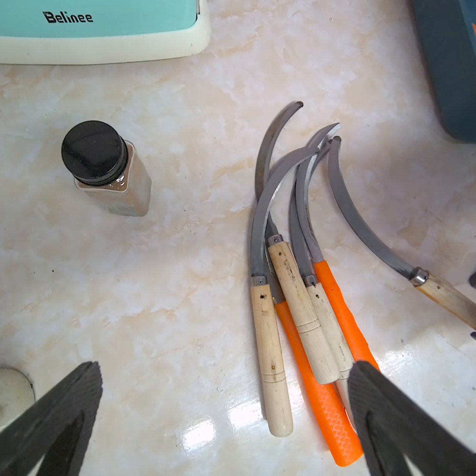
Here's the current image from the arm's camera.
### Is the spice bottle @ <100, 159> closest to the right or left edge of the photo?
left

### Without any mirroring error, which side of the gripper does the spice bottle @ <100, 159> show up on in the camera image, left or right?
left

### Suppose a haze effect is added that grows stronger toward the bottom of the picture; which of the pale handle @ <264, 319> or the spice bottle @ <100, 159> looks hazier?
the pale handle

